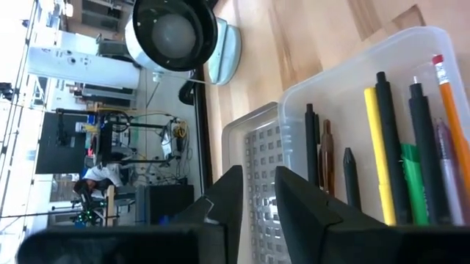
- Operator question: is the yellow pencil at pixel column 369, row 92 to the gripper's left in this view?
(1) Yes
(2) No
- 2
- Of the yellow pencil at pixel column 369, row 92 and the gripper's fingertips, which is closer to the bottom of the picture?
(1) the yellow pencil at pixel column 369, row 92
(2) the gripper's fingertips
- 2
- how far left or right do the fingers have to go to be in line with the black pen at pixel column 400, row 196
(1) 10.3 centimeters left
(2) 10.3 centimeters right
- 2
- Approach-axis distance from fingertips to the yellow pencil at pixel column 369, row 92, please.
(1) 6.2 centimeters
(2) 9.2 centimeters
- 2
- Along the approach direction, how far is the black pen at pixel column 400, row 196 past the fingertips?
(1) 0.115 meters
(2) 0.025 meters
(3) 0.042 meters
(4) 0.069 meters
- 3
